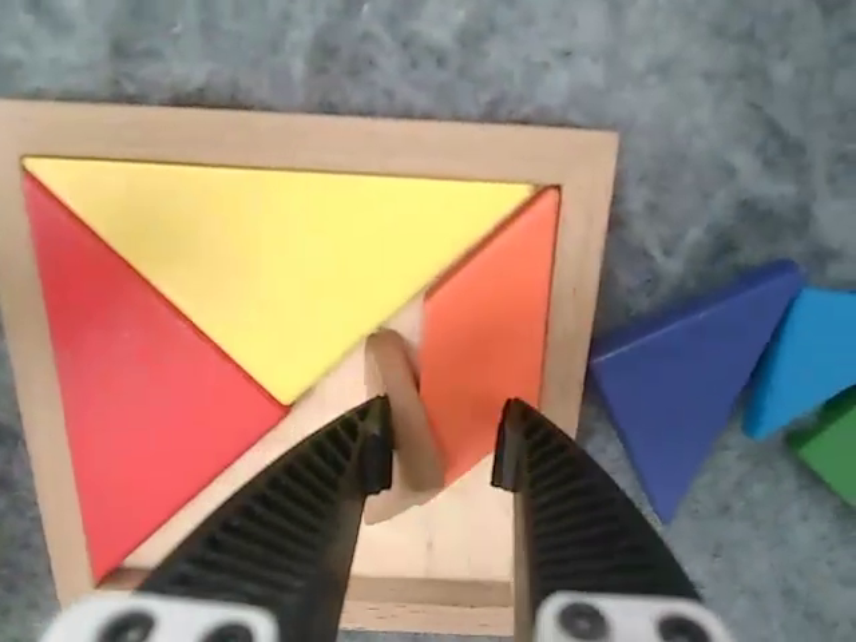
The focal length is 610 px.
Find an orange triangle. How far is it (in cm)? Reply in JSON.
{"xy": [507, 321], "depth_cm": 12.8}
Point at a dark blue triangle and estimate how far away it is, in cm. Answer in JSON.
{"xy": [676, 387], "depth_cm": 13.2}
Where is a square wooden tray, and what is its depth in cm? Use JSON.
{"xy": [306, 126], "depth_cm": 11.6}
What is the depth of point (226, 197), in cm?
12.0
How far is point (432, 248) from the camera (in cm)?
12.3
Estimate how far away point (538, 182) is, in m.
0.119
